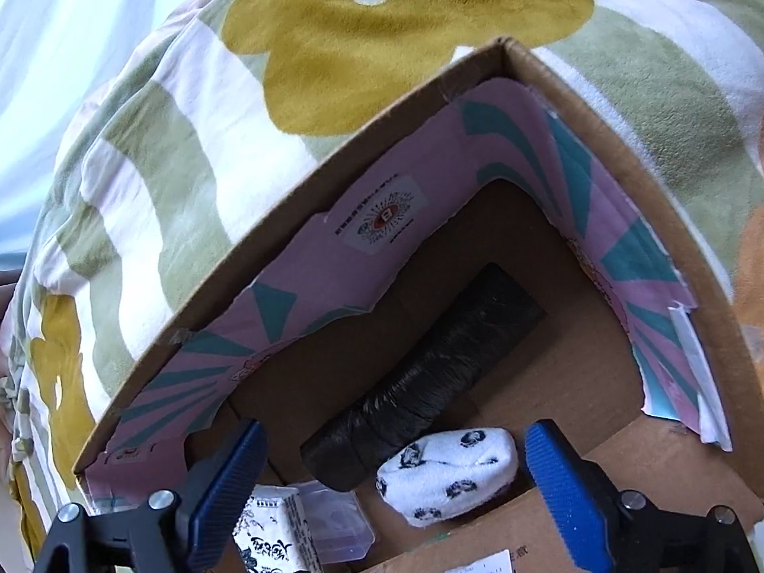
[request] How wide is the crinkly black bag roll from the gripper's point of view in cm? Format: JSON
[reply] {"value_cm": 3.0}
